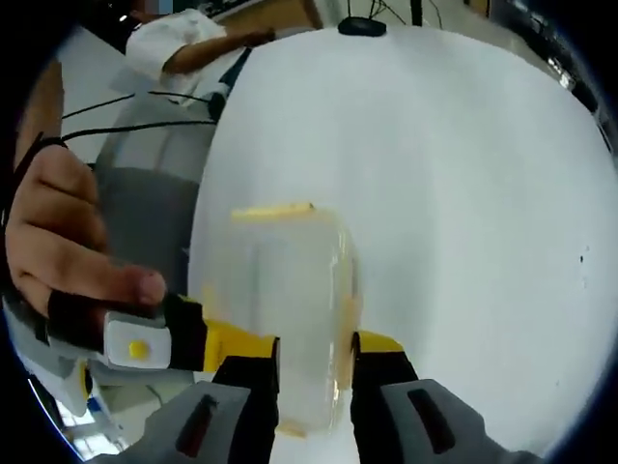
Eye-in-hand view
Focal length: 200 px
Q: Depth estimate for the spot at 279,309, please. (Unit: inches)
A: 7.9
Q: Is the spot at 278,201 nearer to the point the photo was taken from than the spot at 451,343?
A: No.
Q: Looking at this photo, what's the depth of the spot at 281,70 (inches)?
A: 10.5
